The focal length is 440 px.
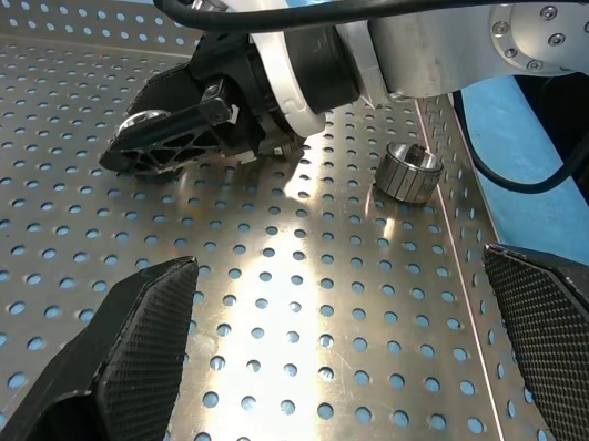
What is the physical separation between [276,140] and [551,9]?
0.126 meters

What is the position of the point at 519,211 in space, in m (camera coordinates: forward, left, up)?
(0.249, -0.129, 0.005)

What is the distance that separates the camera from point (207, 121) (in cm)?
18.8

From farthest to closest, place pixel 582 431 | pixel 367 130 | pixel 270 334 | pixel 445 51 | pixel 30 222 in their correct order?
1. pixel 367 130
2. pixel 30 222
3. pixel 270 334
4. pixel 445 51
5. pixel 582 431

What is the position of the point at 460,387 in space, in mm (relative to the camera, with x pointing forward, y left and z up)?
(176, -67, -67)

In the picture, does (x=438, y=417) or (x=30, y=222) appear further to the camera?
(x=30, y=222)

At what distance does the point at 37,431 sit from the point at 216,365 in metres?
0.123

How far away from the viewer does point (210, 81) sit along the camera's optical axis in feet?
0.638

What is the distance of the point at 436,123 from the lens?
0.889 ft

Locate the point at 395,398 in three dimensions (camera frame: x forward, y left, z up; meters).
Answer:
(0.171, -0.039, -0.069)

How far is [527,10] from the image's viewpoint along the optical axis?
0.150 m

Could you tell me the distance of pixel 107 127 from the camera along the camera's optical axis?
10.43 inches

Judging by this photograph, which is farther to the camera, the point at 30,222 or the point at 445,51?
the point at 30,222

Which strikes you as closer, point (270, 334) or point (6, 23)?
point (270, 334)

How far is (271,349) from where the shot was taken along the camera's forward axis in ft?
0.595

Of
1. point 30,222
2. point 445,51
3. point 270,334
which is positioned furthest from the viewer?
point 30,222

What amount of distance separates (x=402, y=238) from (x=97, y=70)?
0.791 feet

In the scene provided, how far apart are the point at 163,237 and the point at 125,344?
15.1 cm

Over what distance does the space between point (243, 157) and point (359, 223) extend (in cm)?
7.8

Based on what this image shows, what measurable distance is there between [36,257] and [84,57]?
182 millimetres

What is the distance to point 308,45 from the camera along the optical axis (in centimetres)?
17.7

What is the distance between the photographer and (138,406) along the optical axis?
71 mm

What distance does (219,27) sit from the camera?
13.7 cm
